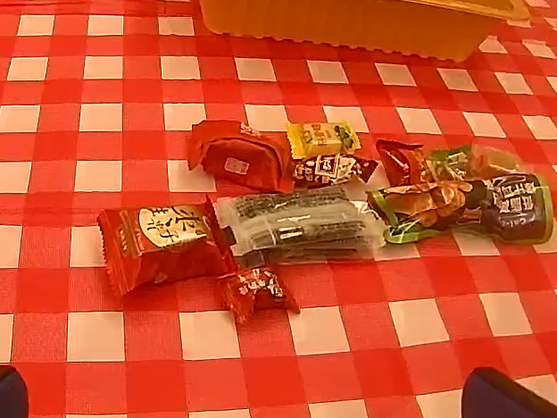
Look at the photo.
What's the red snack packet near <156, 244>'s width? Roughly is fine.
Somewhere near 0.04m.
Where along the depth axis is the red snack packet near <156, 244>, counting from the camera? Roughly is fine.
Roughly 0.32m.
